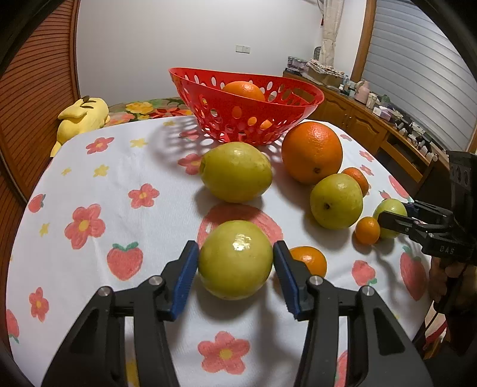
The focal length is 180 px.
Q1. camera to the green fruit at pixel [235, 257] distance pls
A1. 0.098 metres

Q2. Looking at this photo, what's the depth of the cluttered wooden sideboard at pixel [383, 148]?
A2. 1.018 metres

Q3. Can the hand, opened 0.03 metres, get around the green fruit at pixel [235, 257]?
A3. No

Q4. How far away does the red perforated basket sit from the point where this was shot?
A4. 0.200 metres

